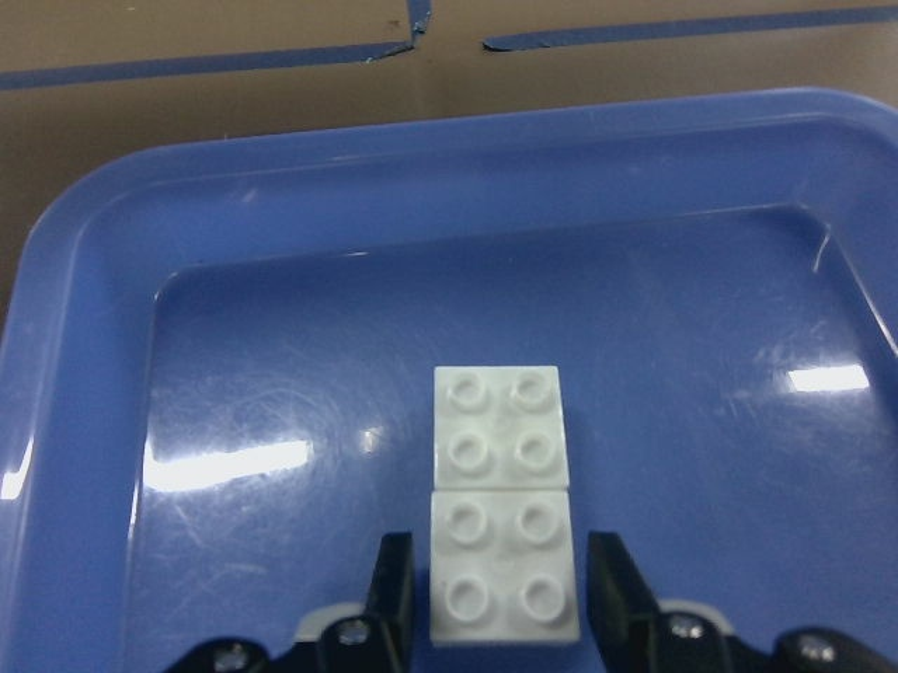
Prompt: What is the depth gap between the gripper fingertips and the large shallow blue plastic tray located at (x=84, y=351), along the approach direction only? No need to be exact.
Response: 2 centimetres

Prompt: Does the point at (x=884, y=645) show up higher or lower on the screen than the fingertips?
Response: Lower

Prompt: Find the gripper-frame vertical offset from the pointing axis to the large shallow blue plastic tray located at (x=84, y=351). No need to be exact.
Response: Up 5 centimetres

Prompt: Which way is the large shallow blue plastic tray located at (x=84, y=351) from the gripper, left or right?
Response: Left

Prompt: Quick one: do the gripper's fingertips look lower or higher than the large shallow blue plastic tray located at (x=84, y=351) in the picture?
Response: Lower

